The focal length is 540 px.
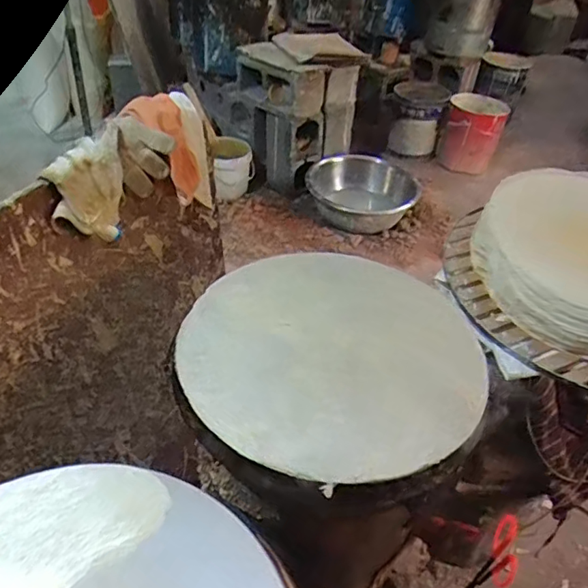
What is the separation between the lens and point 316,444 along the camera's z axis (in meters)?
0.58

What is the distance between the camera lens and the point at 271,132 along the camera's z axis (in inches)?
104.48

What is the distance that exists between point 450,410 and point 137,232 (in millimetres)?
554

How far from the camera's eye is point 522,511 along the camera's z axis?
3.963 feet

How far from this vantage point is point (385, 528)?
2.308ft

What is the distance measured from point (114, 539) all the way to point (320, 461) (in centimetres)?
21.0

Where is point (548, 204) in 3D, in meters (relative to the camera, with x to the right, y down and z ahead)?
(0.462, -0.163, 0.989)

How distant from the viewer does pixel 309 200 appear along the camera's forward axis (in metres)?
2.77

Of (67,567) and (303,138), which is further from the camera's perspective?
(303,138)

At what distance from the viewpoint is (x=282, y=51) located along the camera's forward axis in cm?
252.7

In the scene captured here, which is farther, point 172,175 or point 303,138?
point 303,138

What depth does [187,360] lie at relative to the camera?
26.03 inches

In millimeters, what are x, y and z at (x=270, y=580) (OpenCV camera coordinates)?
(-21, 257, 488)

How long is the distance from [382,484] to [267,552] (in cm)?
13.7

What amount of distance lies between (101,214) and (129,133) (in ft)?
0.42

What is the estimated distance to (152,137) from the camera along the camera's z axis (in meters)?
0.78

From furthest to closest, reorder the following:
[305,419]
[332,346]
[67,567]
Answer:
[332,346] → [305,419] → [67,567]

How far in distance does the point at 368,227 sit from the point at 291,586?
2251 mm

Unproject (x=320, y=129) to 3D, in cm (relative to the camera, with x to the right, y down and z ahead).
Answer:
(12.8, -80.1, 265.7)

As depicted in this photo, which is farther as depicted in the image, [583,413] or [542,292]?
[583,413]

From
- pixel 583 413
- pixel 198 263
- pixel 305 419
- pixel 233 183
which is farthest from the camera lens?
pixel 233 183

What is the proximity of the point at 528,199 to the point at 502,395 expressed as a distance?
0.40 metres

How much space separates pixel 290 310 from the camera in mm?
736
